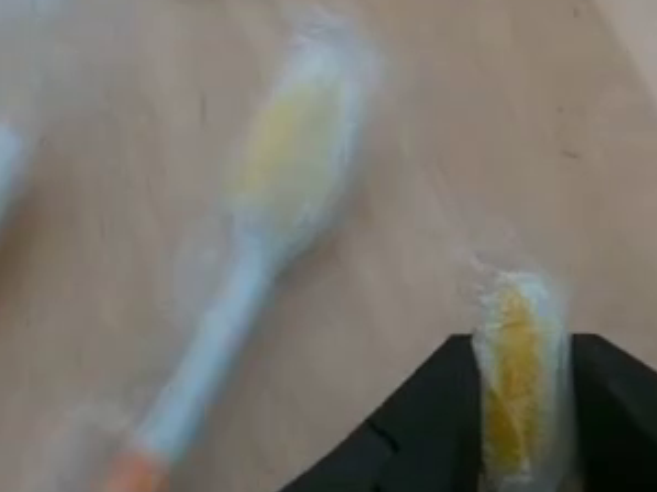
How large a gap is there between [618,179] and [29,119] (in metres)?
0.104

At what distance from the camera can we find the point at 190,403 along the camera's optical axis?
4.24 inches

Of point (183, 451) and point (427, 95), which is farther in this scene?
point (427, 95)

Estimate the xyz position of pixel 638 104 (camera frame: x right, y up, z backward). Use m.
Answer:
(0.060, 0.027, -0.128)

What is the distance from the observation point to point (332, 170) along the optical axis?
12.2cm

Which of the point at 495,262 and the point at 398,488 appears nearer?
the point at 398,488

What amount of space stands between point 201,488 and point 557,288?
0.205 ft

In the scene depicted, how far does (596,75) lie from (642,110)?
11 mm

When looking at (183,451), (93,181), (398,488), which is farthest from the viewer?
(93,181)

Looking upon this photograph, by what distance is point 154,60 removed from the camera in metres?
0.138

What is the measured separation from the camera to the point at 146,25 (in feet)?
0.463

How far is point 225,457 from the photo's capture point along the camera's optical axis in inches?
4.16

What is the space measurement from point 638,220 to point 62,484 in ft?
0.325

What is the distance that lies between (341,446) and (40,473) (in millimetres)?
56

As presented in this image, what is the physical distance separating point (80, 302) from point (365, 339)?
0.145 ft

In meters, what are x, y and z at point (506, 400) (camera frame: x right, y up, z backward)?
(0.026, -0.022, -0.100)

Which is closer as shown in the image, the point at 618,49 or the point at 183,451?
the point at 183,451

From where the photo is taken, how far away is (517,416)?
0.099m

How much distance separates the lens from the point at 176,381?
110 mm

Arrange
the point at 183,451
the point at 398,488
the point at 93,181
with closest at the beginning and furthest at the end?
the point at 398,488 < the point at 183,451 < the point at 93,181

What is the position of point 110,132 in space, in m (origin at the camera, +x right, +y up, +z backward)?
(-0.037, 0.020, -0.131)

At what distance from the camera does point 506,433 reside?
0.322 feet

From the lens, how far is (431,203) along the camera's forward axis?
0.400 ft
